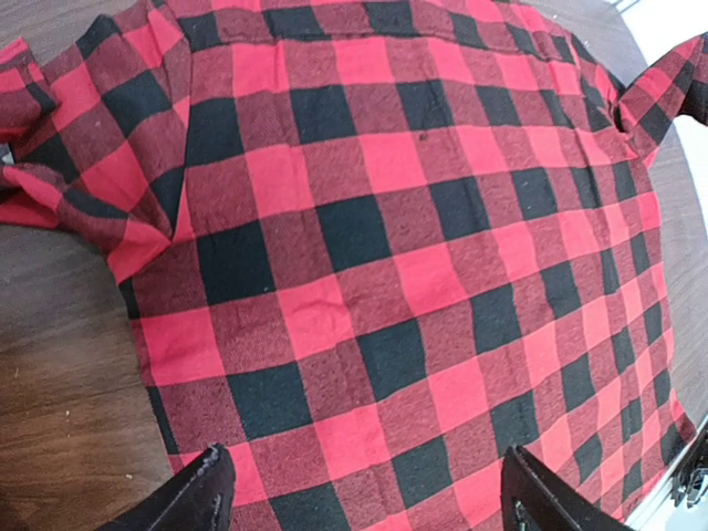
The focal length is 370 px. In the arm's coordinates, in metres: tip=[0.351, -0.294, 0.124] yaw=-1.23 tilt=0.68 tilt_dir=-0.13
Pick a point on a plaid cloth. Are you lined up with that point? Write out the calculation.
Plaid cloth: pixel (372, 216)
Where the gripper would land if it went straight down: (298, 403)
Gap right in the picture ≈ 0.041 m
Gap up in the picture ≈ 0.109 m
Picture right, in the arm's axes = (cos(yaw), sin(yaw)) = (cos(-1.23), sin(-1.23)) = (0.334, -0.942)
Picture up, in the arm's axes = (-sin(yaw), cos(yaw)) = (0.942, 0.334)
Move = gap right · picture right + gap up · picture up = 0.041 · (0.334, -0.942) + 0.109 · (0.942, 0.334) = (0.116, -0.002) m
Target = tip + move = (0.351, -0.294) + (0.116, -0.002) = (0.467, -0.296) m
Length of the move = √(0.116² + (-0.002)²) = 0.116 m
Lined up (within 0.02 m)? 0.116 ≥ 0.02, so no
